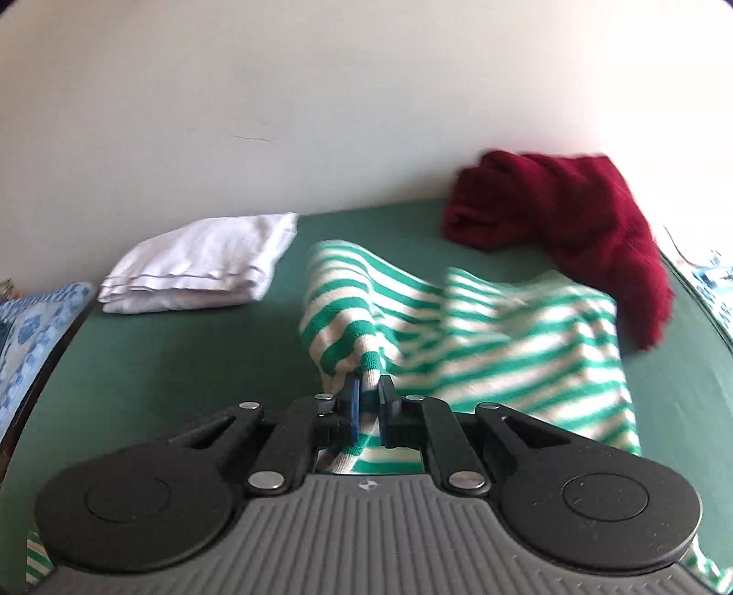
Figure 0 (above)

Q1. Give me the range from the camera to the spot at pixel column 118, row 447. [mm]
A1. 206 mm

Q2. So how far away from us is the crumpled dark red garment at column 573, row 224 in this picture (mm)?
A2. 295 mm

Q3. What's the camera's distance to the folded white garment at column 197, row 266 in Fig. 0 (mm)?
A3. 341 mm

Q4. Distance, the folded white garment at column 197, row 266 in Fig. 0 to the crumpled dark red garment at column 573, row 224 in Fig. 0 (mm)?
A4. 399 mm

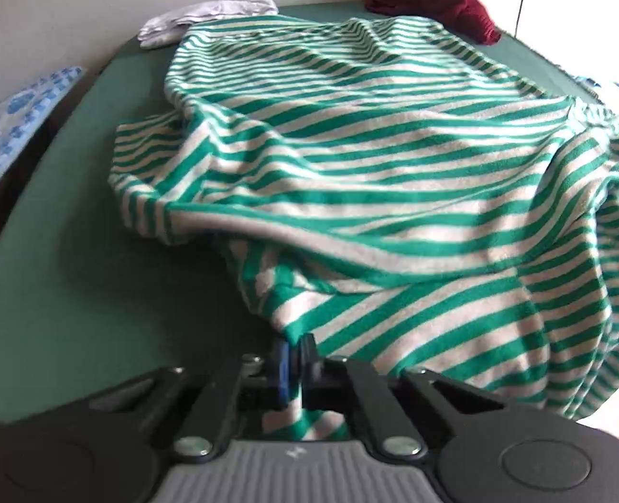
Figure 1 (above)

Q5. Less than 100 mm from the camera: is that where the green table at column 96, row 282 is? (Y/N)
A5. N

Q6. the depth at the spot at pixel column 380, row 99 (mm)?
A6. 331 mm

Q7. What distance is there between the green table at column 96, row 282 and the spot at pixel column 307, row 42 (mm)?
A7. 440 mm

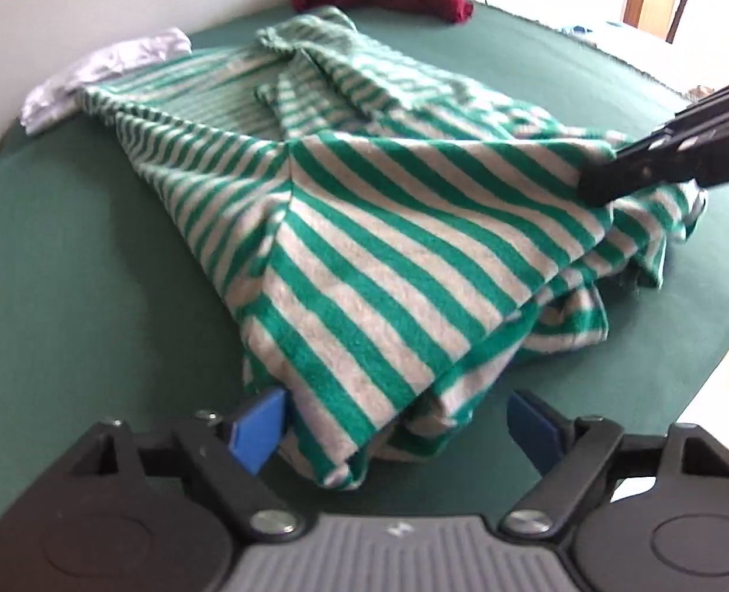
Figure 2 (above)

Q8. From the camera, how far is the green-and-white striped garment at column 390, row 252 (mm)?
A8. 173 mm

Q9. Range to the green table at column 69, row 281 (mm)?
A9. 242 mm

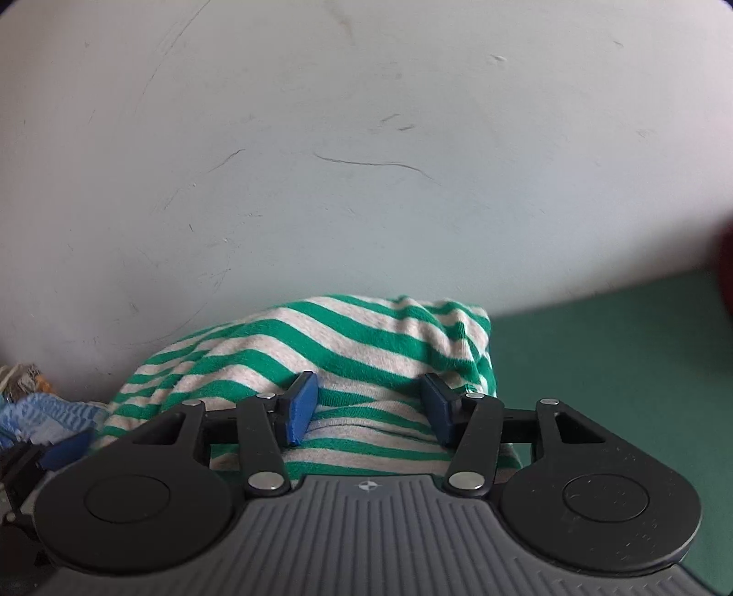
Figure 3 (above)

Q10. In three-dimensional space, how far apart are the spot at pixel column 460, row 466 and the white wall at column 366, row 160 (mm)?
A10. 168 mm

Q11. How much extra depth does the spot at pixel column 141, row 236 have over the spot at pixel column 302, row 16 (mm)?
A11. 92 mm

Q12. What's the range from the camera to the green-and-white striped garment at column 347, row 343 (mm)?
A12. 132 mm

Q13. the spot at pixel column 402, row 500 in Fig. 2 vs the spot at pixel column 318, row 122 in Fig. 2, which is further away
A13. the spot at pixel column 318, row 122 in Fig. 2

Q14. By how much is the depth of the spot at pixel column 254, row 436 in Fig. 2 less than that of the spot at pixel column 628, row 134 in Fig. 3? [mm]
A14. 32 mm

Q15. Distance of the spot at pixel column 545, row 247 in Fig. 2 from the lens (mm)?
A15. 166 mm

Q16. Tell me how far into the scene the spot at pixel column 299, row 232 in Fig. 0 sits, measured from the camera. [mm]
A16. 431 mm

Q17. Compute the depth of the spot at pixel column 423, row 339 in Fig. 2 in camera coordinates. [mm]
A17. 152 mm

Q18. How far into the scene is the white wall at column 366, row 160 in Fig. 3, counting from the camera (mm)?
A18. 183 mm

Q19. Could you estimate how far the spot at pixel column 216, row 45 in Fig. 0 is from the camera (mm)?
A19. 324 mm

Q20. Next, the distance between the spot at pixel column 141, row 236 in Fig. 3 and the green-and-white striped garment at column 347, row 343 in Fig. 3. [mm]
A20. 211 mm

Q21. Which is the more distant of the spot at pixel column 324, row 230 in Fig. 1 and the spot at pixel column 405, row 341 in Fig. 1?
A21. the spot at pixel column 324, row 230 in Fig. 1

